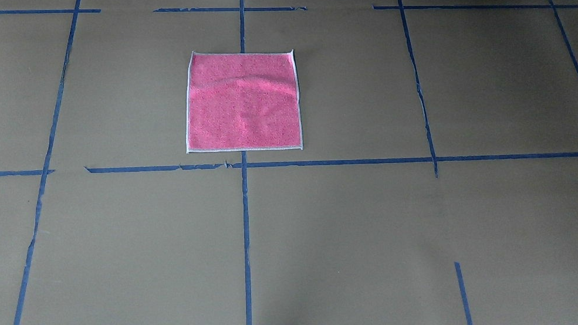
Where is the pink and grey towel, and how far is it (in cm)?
(236, 101), 88.8 cm
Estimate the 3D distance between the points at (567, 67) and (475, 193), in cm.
42.3
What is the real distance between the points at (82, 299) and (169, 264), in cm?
15.9
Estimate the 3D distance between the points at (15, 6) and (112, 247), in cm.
63.6
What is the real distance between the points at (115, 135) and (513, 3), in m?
1.03
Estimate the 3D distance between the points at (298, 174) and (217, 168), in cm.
16.5
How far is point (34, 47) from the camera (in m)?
0.93
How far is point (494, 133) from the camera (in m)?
0.89
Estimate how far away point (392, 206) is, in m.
0.81
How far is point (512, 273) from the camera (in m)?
0.77
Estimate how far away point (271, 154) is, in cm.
84.5
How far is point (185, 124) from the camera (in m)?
0.86
